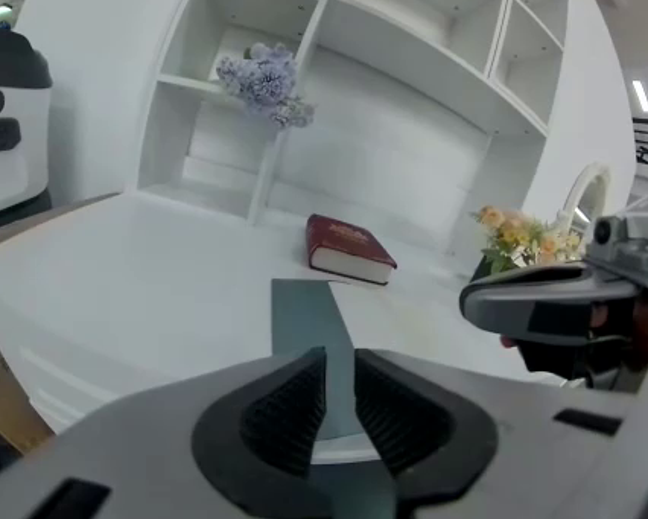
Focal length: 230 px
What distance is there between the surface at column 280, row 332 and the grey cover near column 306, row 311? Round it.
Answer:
5 cm
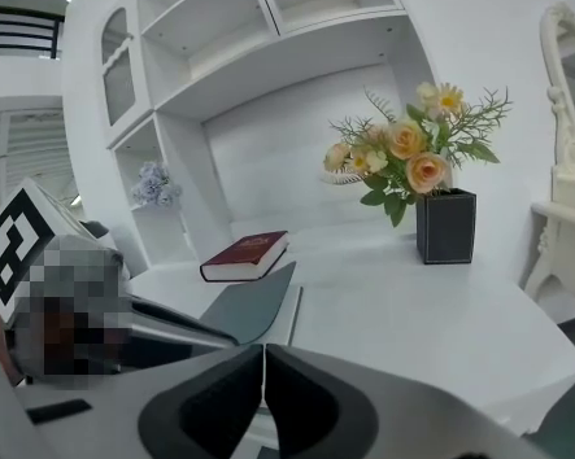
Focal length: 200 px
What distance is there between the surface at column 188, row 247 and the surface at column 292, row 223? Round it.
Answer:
51 cm
